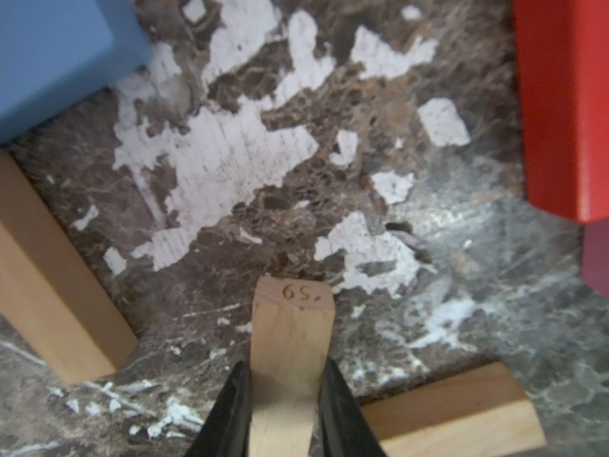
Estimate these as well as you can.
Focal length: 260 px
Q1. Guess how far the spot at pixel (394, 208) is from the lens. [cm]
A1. 8 cm

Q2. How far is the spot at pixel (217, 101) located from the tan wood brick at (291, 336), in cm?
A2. 7 cm

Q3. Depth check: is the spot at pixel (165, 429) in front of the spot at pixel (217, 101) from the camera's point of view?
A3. Nope

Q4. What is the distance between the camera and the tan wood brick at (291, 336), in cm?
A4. 8 cm

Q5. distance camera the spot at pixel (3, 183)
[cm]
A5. 7 cm

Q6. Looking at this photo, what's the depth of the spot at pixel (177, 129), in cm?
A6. 7 cm

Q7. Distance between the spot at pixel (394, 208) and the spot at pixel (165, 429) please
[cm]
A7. 14 cm

